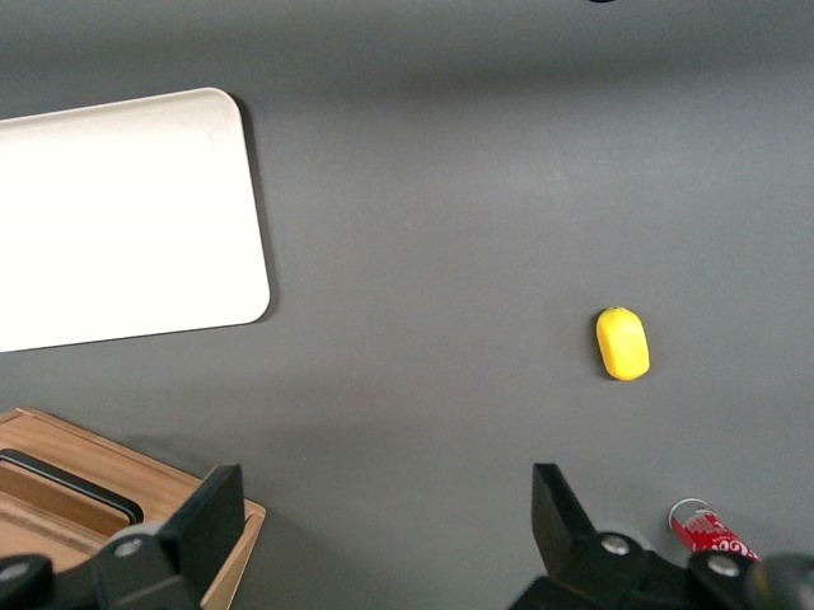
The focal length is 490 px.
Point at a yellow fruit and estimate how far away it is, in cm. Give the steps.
Position in the image: (620, 331)
Edges: (614, 308), (631, 378)
Span in the image = √((631 - 614)² + (378 - 308)²) = 72 px
Physical span ≈ 7.9 cm
Depth = focal length · physical span / span in the image = 490 · 7.9 / 72 = 53.8 cm
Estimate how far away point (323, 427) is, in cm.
58.6
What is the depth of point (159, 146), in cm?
54.9
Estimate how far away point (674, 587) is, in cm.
8.9
